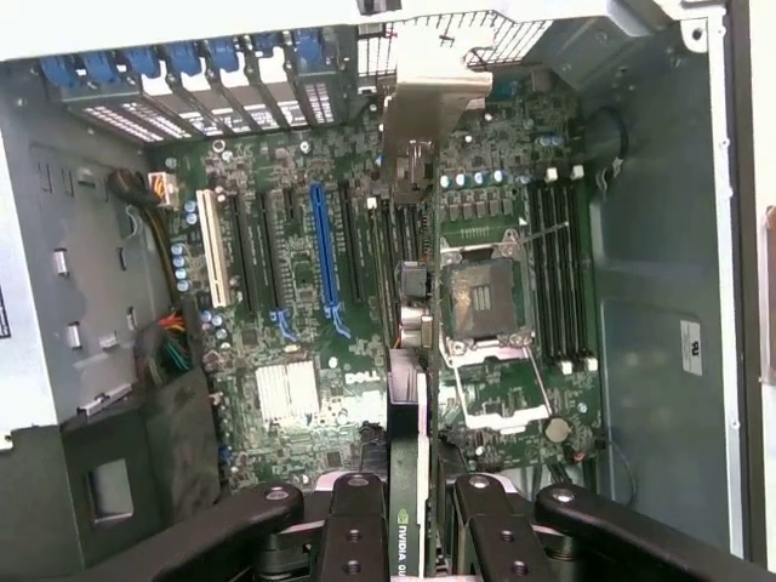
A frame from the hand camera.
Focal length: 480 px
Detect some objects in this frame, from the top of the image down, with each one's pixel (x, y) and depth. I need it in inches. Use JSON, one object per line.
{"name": "black ram slot", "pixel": [346, 203], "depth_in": 13.9}
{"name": "black ram slot", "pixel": [414, 222], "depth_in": 14.3}
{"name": "black ram slot", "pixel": [388, 228], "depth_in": 14.3}
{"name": "black ram slot", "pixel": [267, 235], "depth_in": 14.0}
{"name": "black ram slot", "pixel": [575, 235], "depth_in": 14.6}
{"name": "green motherboard", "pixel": [289, 247], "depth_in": 14.3}
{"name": "black ram slot", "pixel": [243, 249], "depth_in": 14.0}
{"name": "black ram slot", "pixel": [405, 252], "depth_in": 14.4}
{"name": "black ram slot", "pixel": [553, 255], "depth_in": 14.6}
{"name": "black ram slot", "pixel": [571, 267], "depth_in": 14.7}
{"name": "black ram slot", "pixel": [384, 278], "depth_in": 14.4}
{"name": "blue expansion slot", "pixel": [332, 306], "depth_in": 14.2}
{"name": "black ram slot", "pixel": [568, 307], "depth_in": 14.8}
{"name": "cpu socket", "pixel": [486, 313], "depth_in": 14.7}
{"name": "black ram slot", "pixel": [546, 321], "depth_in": 14.8}

